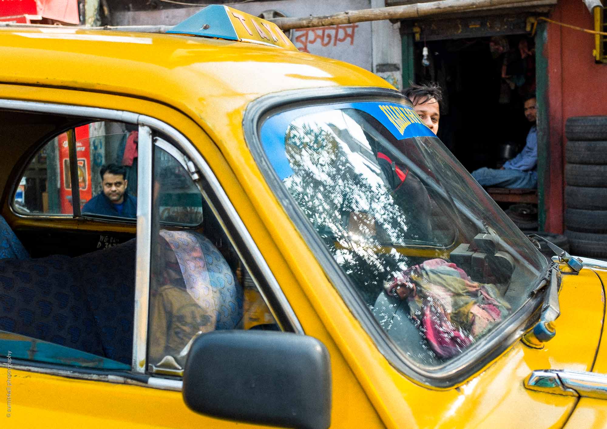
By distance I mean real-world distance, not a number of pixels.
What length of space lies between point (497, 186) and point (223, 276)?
21.5 ft

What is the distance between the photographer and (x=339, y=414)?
1.08 metres

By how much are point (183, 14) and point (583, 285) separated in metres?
7.65

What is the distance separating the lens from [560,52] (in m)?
6.89

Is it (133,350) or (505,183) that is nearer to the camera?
(133,350)

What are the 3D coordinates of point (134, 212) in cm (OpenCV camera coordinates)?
(-67, -1, 251)

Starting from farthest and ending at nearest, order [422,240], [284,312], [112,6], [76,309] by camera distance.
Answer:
[112,6] → [76,309] → [422,240] → [284,312]

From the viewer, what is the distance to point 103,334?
1.80 meters

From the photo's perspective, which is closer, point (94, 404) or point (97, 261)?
point (94, 404)

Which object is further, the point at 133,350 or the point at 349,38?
the point at 349,38

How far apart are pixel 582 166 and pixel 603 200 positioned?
1.26 feet

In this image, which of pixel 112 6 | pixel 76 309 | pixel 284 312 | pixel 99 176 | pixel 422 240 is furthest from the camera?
pixel 112 6

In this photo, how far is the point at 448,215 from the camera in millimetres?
1646

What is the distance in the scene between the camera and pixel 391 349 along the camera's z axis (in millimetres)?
1139

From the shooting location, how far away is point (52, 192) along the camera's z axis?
2.93 metres

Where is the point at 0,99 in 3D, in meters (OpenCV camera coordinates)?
(-0.63, -0.24, 1.32)

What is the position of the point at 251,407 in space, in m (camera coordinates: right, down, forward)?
(-0.08, 0.31, 1.01)

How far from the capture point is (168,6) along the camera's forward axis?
8.62 m

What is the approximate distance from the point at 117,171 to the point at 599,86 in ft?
18.9

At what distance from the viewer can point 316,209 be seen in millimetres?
1261

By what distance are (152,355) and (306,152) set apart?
0.51m

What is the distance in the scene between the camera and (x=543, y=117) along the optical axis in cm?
707

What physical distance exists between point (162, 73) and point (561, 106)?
6.56m
